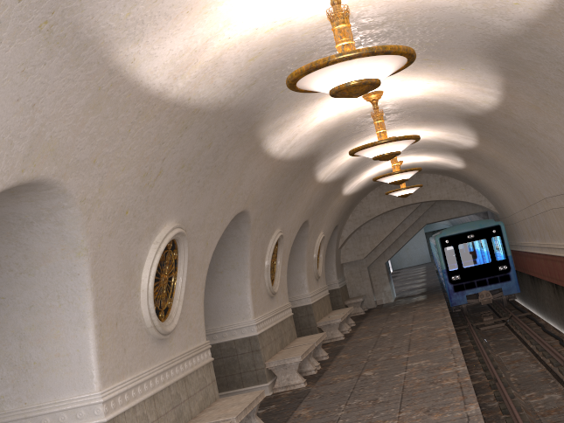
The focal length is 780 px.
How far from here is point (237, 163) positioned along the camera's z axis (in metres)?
9.62

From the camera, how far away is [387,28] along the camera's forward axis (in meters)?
7.52

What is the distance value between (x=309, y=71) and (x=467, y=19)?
2373mm

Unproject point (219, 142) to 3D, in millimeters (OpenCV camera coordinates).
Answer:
(-673, -758, 8463)

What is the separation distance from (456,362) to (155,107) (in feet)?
23.3

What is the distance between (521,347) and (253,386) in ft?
28.4

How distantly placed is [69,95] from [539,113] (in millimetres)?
6701

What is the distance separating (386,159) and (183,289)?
3.39m

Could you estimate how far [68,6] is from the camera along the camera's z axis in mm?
4386

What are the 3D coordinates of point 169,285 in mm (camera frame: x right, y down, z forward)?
(-1275, 834, 8949)

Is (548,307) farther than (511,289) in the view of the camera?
No

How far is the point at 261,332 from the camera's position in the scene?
42.1ft

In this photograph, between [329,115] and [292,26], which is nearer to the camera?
[292,26]

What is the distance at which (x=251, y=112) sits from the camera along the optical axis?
8502 mm

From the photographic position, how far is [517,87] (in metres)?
9.20

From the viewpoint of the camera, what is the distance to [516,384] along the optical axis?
48.0 feet

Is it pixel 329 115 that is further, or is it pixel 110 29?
pixel 329 115

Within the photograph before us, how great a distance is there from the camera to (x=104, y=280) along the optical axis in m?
6.95

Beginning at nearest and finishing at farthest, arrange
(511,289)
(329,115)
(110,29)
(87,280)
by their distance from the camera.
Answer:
(110,29), (87,280), (329,115), (511,289)

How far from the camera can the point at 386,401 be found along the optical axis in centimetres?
990

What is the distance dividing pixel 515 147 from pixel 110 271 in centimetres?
841

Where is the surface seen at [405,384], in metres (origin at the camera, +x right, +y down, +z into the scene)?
(1.71, 2.39, 10.75)

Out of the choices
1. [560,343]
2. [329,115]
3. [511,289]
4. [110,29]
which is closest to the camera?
[110,29]
